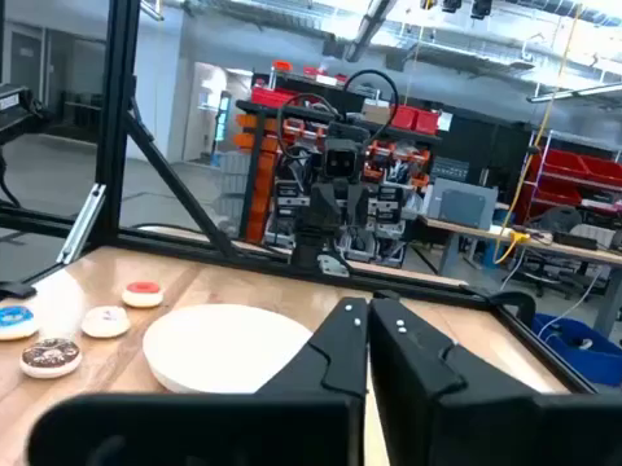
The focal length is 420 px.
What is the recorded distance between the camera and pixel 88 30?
168.72 inches

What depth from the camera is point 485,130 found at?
13.193ft

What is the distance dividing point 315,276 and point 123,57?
1.573ft

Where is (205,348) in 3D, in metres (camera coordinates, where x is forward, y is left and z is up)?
(0.461, 0.115, -0.127)

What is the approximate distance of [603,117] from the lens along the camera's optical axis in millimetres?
4671

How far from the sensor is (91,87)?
437.1cm

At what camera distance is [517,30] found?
4166 mm

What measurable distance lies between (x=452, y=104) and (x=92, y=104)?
3839 mm

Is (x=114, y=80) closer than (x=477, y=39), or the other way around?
(x=114, y=80)

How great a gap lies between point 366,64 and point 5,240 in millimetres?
3785

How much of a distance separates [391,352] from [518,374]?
55.9 cm

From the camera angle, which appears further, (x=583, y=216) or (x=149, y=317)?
(x=583, y=216)

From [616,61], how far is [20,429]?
5419mm

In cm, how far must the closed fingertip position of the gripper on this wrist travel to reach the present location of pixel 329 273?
65.3

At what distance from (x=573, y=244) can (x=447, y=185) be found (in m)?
0.91

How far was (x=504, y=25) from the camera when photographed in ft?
13.66

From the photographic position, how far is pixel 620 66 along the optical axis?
4.18 meters

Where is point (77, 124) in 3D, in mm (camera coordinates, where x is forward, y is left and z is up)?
(4451, 2445, 1132)

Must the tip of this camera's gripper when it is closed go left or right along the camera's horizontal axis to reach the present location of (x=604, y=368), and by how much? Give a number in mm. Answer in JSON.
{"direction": "right", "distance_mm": 1573}

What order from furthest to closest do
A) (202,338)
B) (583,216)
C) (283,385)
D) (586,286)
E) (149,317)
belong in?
(586,286) → (583,216) → (149,317) → (202,338) → (283,385)

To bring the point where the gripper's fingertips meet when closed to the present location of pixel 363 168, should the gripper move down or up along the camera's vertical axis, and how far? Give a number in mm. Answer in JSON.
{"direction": "up", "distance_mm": 114}

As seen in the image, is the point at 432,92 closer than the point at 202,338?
No

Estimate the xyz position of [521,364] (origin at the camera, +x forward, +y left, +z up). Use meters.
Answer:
(0.574, -0.295, -0.184)

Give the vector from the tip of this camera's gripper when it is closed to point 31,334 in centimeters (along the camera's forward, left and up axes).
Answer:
(33.8, 30.7, -8.8)

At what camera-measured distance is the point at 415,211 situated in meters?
2.20

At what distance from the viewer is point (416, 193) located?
2.29 meters

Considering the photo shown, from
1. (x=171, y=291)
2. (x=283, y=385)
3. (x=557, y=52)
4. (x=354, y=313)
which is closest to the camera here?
(x=283, y=385)
